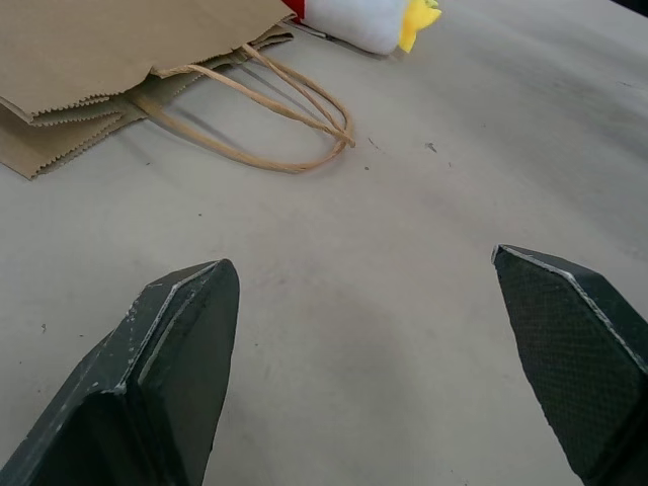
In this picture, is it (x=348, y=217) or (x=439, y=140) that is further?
(x=439, y=140)

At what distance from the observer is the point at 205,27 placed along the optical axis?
20.8 cm

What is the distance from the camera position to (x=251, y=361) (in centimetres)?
12.3

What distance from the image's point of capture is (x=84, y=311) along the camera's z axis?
0.120 meters

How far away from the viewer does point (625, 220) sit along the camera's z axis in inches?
8.59

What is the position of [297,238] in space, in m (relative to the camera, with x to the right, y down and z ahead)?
(-0.011, -0.002, 0.158)

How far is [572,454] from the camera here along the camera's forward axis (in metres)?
0.071

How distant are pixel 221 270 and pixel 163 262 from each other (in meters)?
0.061

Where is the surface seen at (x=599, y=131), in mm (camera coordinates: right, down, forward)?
(198, -81, 285)

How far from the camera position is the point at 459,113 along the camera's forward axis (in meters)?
0.251

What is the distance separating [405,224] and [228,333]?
0.356ft

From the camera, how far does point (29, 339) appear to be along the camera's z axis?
112 mm

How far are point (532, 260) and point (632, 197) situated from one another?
8.16 inches

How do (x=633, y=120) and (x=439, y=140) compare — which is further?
(x=633, y=120)

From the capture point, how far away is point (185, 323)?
2.65 inches

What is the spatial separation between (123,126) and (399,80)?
172 millimetres

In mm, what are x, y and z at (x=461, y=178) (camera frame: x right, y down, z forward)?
(71, -34, 208)

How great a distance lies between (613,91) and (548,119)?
12.0 cm

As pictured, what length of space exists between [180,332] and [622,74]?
0.468 metres

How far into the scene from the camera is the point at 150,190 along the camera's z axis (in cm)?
15.5

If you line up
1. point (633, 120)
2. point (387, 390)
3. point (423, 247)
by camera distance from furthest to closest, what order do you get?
point (633, 120)
point (423, 247)
point (387, 390)

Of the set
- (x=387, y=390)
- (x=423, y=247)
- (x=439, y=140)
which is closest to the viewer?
(x=387, y=390)
